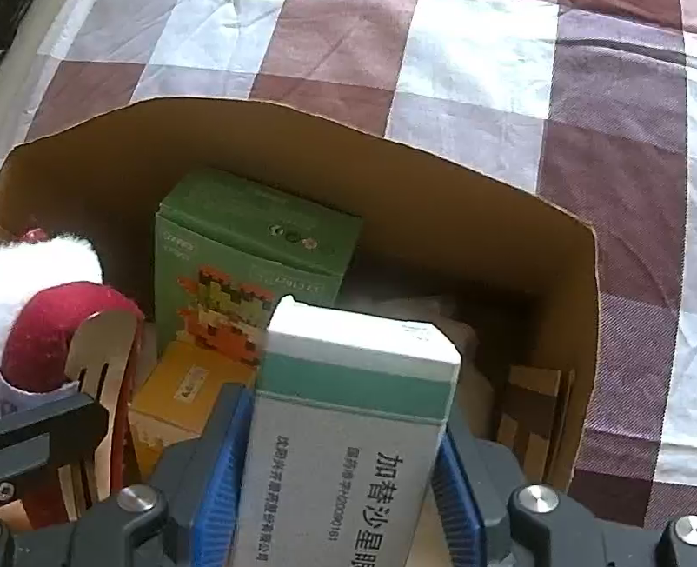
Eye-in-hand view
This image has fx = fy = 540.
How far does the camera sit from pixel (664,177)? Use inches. 11.5 in.
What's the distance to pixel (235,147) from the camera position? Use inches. 7.7 in.
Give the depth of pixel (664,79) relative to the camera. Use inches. 12.0 in.
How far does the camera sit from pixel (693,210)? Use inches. 11.2 in.
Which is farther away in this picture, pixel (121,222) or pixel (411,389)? Pixel (121,222).
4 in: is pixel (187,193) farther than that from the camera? Yes.
